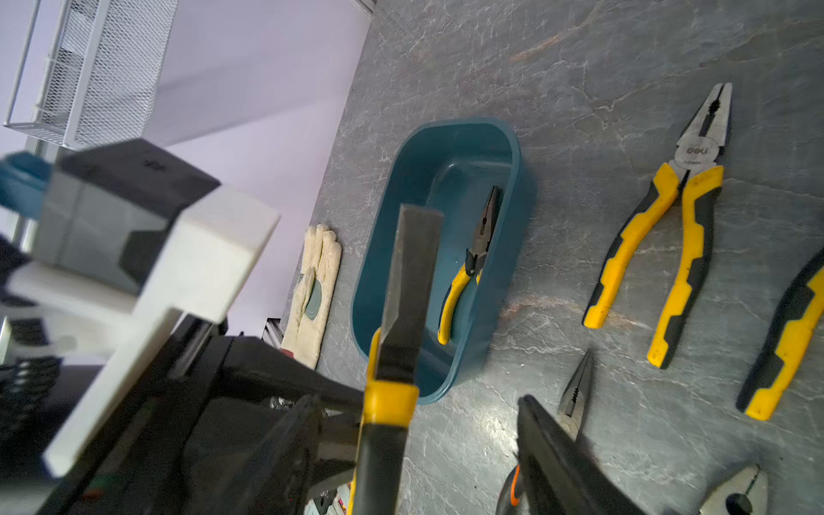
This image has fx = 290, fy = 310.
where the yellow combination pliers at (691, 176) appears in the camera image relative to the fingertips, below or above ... above
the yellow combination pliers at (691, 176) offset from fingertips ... 0.179 m right, 0.044 m up, 0.127 m forward
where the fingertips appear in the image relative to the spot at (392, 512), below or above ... above
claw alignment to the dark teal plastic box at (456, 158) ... 0.047 m right, 0.027 m up
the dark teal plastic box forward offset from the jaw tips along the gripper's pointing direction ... 0.285 m
